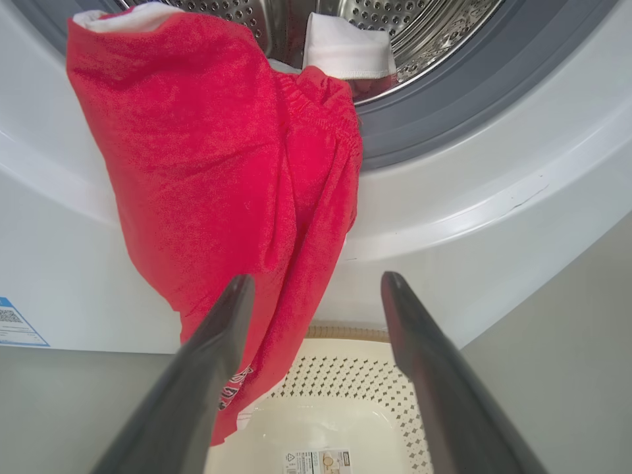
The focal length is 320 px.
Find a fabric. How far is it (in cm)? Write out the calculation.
Position in the image: (227, 135)
Opposite edges: (124, 238), (361, 157)
Apparent size = √((361 - 124)² + (238 - 157)²) = 250 px
Actual size ≈ 14.6 cm
Depth = focal length · actual size / apparent size = 320 · 14.6 / 250 = 18.7 cm
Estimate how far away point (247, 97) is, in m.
0.17
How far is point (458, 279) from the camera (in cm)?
31.4
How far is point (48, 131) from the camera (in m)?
0.19
